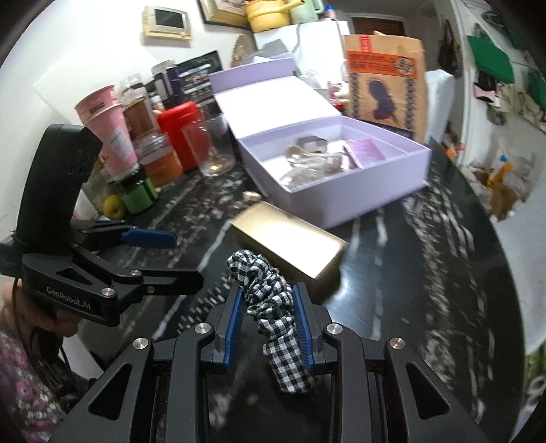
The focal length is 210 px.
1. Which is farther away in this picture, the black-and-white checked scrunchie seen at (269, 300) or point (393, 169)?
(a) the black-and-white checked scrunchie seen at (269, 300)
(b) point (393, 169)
(b)
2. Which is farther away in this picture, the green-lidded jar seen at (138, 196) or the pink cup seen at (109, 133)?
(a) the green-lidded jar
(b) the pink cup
(a)
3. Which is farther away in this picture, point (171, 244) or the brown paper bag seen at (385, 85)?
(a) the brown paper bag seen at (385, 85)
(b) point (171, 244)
(a)
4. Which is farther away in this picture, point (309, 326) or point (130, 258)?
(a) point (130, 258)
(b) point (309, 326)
(a)
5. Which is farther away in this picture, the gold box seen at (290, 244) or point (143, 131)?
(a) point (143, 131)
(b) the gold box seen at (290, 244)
(a)
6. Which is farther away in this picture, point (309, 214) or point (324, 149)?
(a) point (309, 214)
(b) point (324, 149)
(b)
